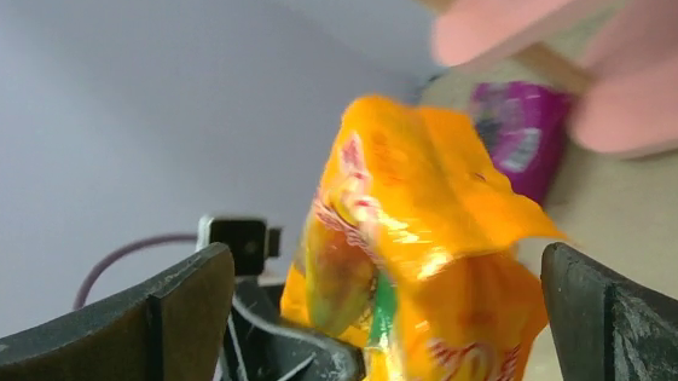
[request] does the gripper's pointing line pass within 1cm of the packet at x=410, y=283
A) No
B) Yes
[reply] A
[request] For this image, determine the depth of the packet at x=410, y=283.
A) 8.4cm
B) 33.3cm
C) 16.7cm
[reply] C
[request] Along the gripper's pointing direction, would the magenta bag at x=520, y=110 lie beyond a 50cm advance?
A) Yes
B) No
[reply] B
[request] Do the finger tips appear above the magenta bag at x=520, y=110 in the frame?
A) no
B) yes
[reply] A
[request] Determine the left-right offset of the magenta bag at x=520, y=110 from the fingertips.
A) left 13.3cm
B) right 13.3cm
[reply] B
